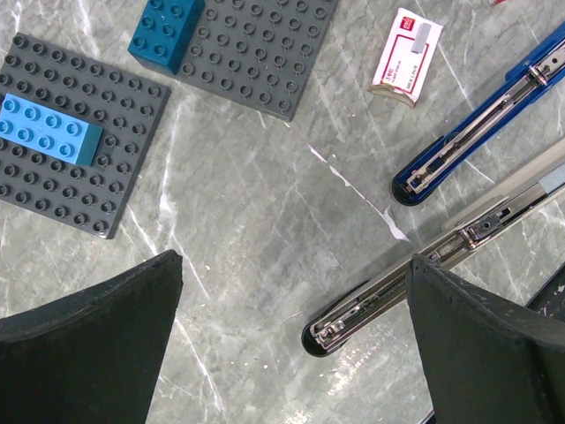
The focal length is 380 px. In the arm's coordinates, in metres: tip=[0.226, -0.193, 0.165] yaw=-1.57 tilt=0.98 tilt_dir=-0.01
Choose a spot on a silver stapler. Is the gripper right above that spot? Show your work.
Silver stapler: at (465, 234)
Going straight down, the gripper lands at: (298, 254)
Error right in the picture ≈ 0.123 m
Error up in the picture ≈ 0.016 m
Picture right, in the arm's axes = (cos(yaw), sin(yaw)) = (cos(-1.57), sin(-1.57)) = (0.001, -1.000)
Picture up, in the arm's axes = (-sin(yaw), cos(yaw)) = (1.000, 0.001)
Move = error right * picture right + error up * picture up = 0.123 * (0.001, -1.000) + 0.016 * (1.000, 0.001) = (0.016, -0.123) m
New position = tip + move = (0.226, -0.193) + (0.016, -0.123) = (0.242, -0.316) m
Distance to move = sqrt(0.016^2 + (-0.123)^2) = 0.124 m
Lined up (within 0.02 m)? 0.124 >= 0.02, so no
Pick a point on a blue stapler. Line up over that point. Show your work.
Blue stapler: at (510, 96)
Going straight down, the gripper lands at: (298, 254)
Error right in the picture ≈ 0.158 m
Error up in the picture ≈ 0.120 m
Picture right, in the arm's axes = (cos(yaw), sin(yaw)) = (cos(-1.57), sin(-1.57)) = (0.001, -1.000)
Picture up, in the arm's axes = (-sin(yaw), cos(yaw)) = (1.000, 0.001)
Move = error right * picture right + error up * picture up = 0.158 * (0.001, -1.000) + 0.120 * (1.000, 0.001) = (0.120, -0.158) m
New position = tip + move = (0.226, -0.193) + (0.120, -0.158) = (0.346, -0.351) m
Distance to move = sqrt(0.120^2 + (-0.158)^2) = 0.198 m
Lined up before moving (within 0.02 m)? 0.198 >= 0.02, so no
